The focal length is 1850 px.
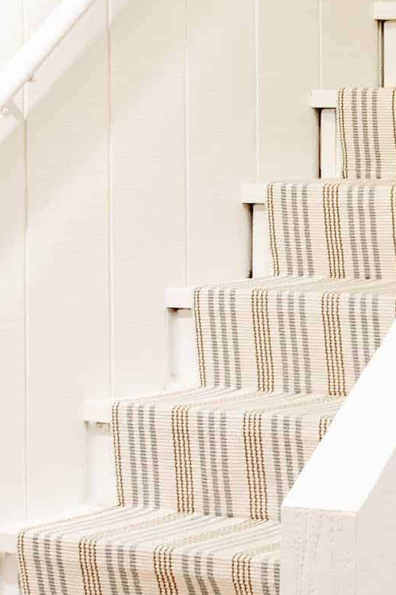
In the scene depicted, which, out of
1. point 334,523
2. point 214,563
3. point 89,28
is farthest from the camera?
point 89,28

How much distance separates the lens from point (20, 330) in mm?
3123

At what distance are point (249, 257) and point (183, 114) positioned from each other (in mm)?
351

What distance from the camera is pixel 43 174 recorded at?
3.18m

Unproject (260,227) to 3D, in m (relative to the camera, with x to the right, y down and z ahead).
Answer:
(0.12, -0.14, 3.66)

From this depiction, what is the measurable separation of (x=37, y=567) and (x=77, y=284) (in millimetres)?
524

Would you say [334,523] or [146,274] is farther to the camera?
[146,274]

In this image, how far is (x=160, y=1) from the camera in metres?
3.44

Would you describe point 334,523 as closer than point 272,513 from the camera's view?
Yes

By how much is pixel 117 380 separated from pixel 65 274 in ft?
0.78

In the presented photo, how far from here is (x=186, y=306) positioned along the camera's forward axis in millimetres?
3450

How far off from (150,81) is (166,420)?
0.66 meters

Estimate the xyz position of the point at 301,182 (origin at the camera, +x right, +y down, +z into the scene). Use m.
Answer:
(0.20, -0.22, 3.61)

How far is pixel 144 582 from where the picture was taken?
9.46 ft

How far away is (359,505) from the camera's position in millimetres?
2275

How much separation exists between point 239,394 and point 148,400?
190 mm

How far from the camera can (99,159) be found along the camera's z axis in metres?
3.30

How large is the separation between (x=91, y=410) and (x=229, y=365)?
305 millimetres

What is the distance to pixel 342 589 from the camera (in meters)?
2.29

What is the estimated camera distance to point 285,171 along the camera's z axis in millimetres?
3761

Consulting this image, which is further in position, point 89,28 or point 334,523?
point 89,28

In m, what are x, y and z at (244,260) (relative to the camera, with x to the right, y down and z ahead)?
(0.09, -0.07, 3.66)

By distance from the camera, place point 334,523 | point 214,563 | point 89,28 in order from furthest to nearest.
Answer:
point 89,28 → point 214,563 → point 334,523
